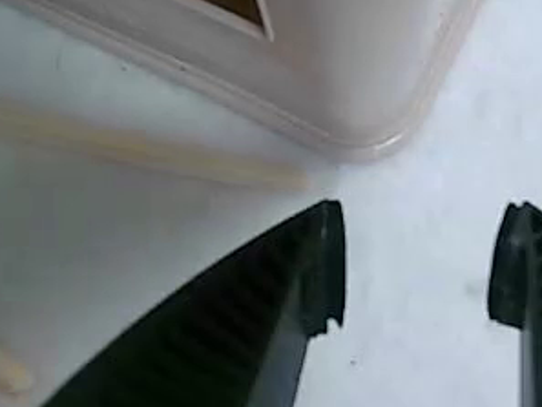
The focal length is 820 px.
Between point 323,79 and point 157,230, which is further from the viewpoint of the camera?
point 157,230

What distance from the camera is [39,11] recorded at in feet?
0.707

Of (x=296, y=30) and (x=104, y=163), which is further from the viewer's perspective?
(x=104, y=163)

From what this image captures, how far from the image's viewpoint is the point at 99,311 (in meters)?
0.203

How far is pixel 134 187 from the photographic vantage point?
209mm

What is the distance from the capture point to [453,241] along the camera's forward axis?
198mm

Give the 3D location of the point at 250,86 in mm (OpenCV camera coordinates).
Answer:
(-5, -27, 191)

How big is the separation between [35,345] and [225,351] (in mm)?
111

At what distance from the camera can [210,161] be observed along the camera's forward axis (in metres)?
0.209

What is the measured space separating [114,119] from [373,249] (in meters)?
0.073

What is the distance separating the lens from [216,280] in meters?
0.119

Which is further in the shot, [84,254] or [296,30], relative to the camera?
[84,254]

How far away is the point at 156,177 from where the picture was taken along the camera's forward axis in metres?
0.209

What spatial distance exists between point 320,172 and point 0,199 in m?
0.077

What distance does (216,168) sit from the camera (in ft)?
0.683

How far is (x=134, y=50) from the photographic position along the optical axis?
20.9cm

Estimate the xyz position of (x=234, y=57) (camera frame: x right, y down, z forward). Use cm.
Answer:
(-0.8, -3.1, 17.5)

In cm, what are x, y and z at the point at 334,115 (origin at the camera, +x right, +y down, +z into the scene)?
(1.4, -1.9, 18.0)

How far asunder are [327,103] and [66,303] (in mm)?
79

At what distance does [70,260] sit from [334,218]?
0.293 ft
